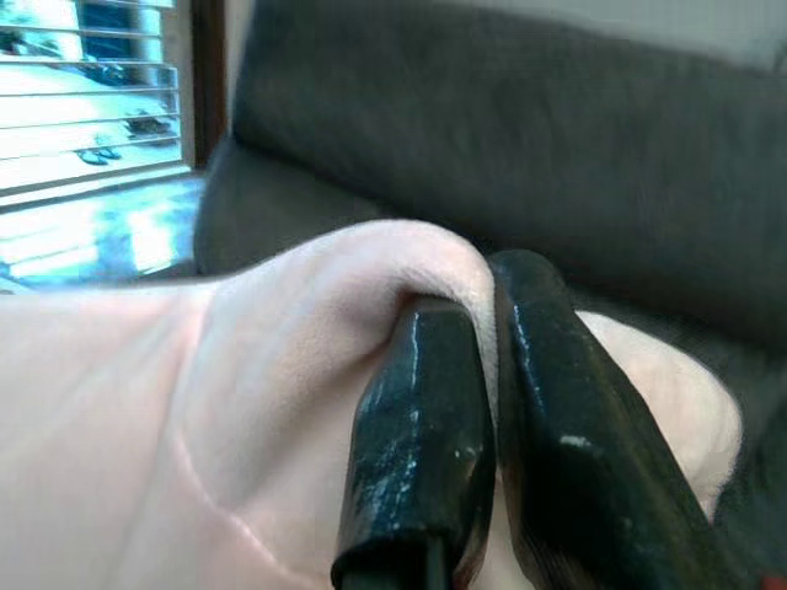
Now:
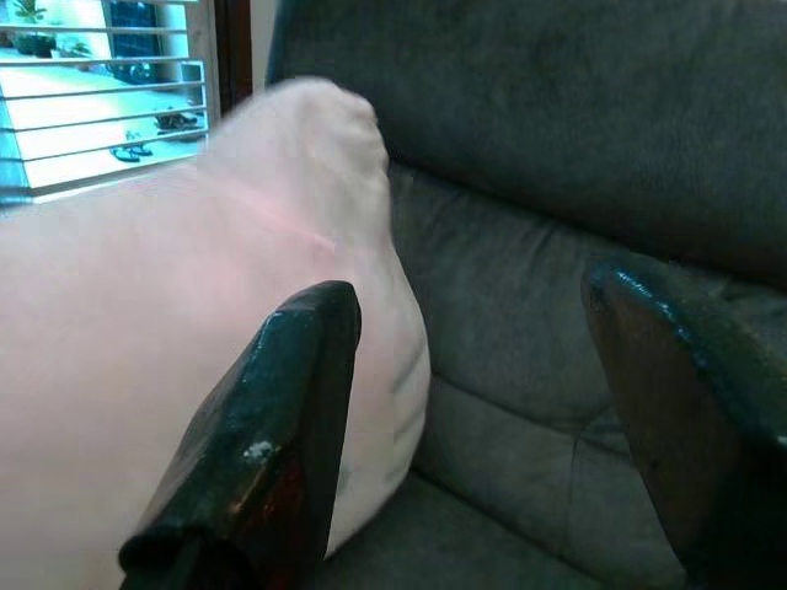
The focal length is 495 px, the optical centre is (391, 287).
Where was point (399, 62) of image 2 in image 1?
[364, 96]
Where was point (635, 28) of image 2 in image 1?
[595, 79]
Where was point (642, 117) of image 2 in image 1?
[600, 167]
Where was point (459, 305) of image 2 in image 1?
hidden
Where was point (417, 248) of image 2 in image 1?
hidden
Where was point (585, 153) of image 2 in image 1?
[545, 199]
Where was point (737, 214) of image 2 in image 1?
[689, 268]
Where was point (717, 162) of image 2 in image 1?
[671, 217]
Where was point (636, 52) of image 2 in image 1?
[595, 103]
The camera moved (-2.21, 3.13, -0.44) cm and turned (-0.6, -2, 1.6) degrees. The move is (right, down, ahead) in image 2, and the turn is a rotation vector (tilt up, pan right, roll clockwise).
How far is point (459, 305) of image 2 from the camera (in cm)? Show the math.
Match in image 1: hidden, so can't triangulate
Depth ≈ 48.6 cm
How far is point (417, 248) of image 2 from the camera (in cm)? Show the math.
Match in image 1: hidden, so can't triangulate
Depth ≈ 50.6 cm
